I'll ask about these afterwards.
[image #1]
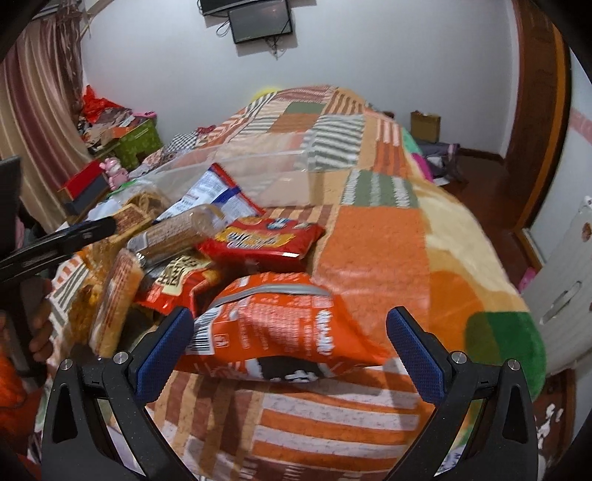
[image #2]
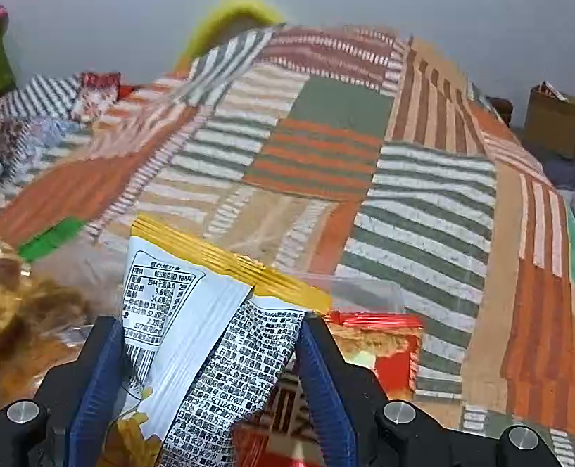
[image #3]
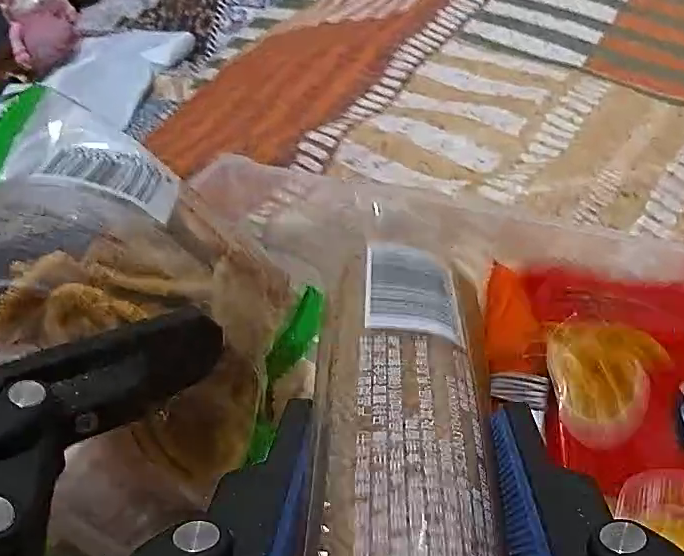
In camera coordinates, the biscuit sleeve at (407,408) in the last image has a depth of 10.5 cm.
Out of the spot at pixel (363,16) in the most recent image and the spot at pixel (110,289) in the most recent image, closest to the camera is the spot at pixel (110,289) in the most recent image.
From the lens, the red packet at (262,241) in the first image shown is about 18.4 cm away.
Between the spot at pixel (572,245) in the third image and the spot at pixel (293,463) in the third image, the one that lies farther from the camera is the spot at pixel (572,245) in the third image.
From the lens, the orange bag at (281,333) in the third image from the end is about 10.6 cm away.
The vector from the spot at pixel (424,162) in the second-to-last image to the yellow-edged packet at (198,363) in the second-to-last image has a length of 36.7 cm.
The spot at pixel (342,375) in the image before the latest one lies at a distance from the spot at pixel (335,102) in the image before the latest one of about 44.3 cm.
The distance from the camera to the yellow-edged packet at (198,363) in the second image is 10.6 cm.
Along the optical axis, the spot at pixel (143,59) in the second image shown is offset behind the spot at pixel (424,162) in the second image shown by 104.9 cm.
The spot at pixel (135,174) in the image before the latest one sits 40.7 cm from the camera.
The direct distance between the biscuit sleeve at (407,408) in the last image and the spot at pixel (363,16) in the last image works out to 35.7 cm.
